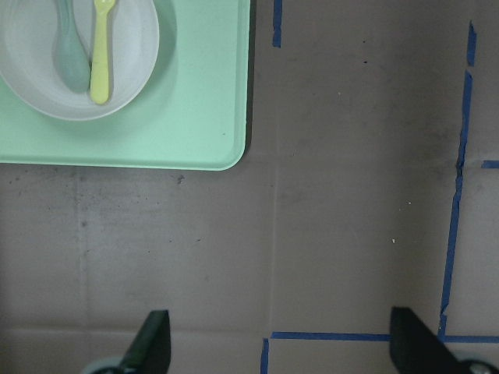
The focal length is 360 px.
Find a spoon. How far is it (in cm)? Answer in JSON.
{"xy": [72, 61], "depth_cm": 42.7}
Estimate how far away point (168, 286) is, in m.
0.473
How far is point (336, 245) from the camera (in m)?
0.466
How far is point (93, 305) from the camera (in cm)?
47.6
